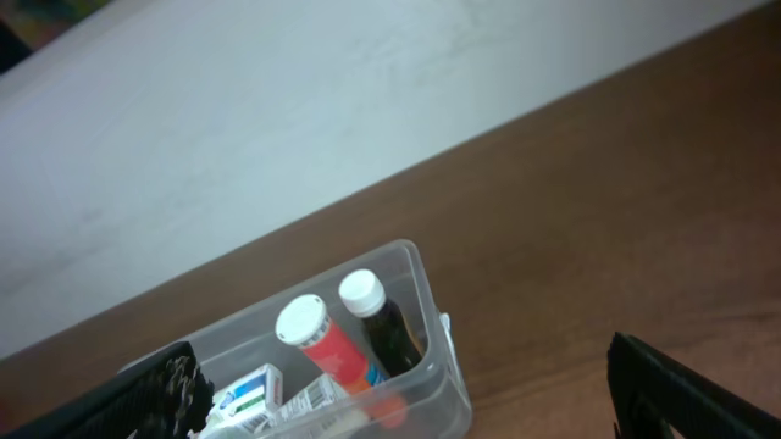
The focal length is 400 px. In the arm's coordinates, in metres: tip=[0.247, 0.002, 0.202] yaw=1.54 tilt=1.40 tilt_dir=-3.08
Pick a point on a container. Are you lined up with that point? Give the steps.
Container: pixel (237, 345)
Going straight down, the gripper lands: below the picture
Offset right in the picture ≈ -0.235 m
Offset up in the picture ≈ 0.180 m
Picture right, in the arm's axes = (cos(yaw), sin(yaw)) = (cos(1.54), sin(1.54)) = (0.031, 1.000)
Picture up, in the arm's axes = (-sin(yaw), cos(yaw)) = (-1.000, 0.031)
Move = offset right × picture right + offset up × picture up = -0.235 × (0.031, 1.000) + 0.180 × (-1.000, 0.031) = (-0.187, -0.229) m
New position = tip + move = (0.247, 0.002) + (-0.187, -0.229) = (0.060, -0.227) m
Length of the move = √((-0.187)² + (-0.229)²) = 0.296 m
Lined up (within 0.02 m)? 0.296 ≥ 0.02, so no
